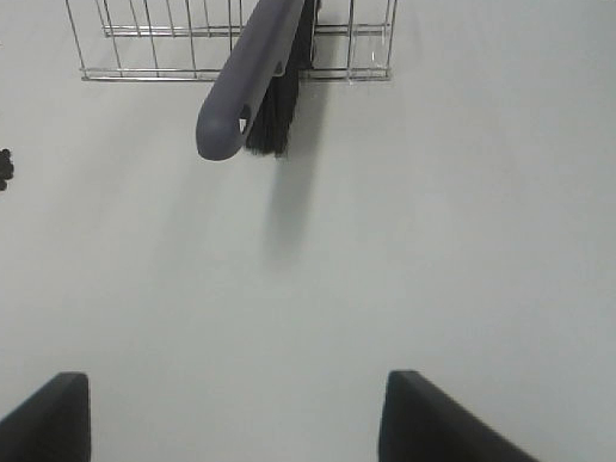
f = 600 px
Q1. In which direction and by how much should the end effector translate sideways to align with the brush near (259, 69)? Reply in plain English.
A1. To line the gripper up with the brush near (259, 69), it needs to move 21 mm to the right.

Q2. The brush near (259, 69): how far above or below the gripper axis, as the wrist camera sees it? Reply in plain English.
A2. In tool coordinates, the vertical delta from the gripper's pointing axis to the brush near (259, 69) is 50 mm up.

